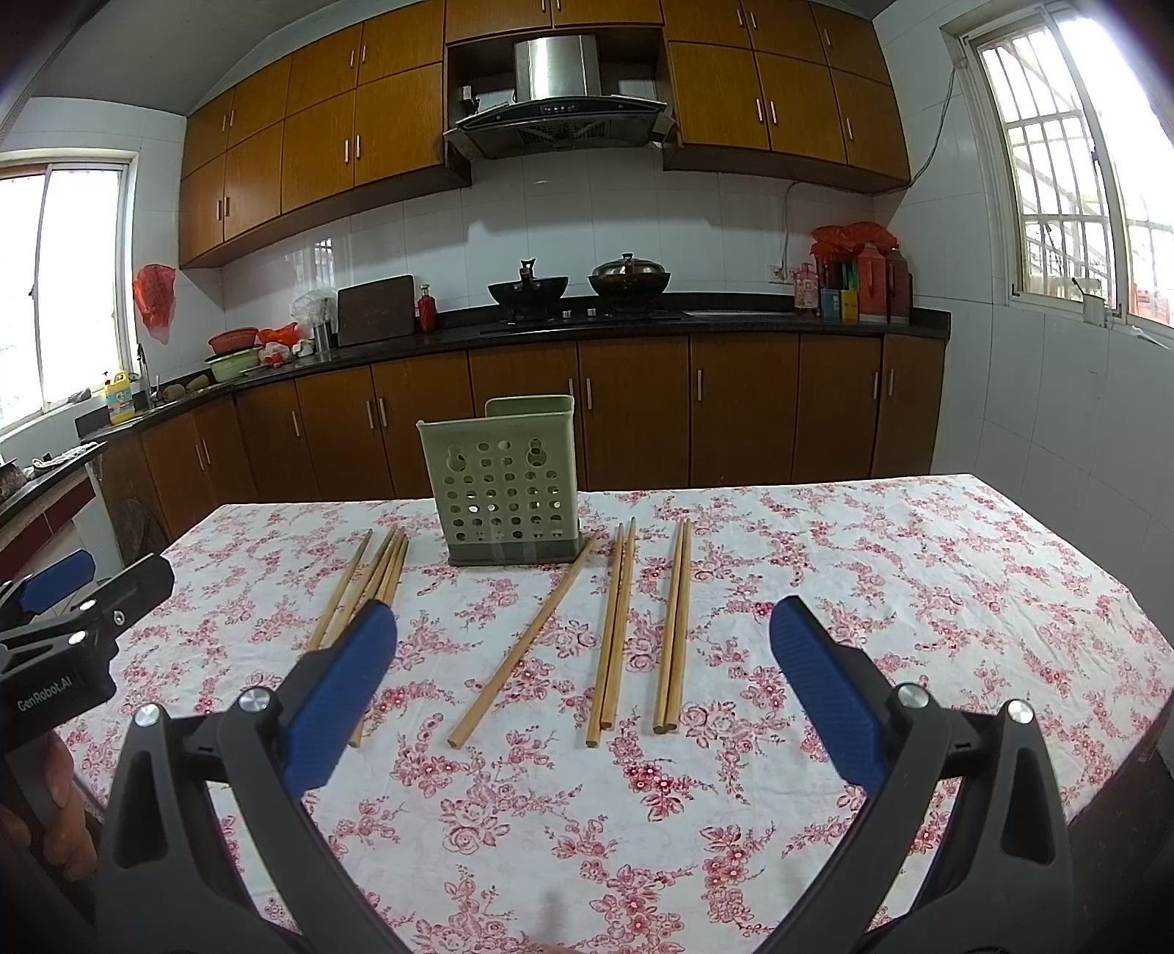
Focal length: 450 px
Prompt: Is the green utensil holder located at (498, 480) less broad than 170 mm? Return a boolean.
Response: true

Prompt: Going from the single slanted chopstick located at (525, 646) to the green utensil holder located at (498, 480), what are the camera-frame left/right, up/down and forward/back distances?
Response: 32 mm to the left, 121 mm up and 74 mm forward

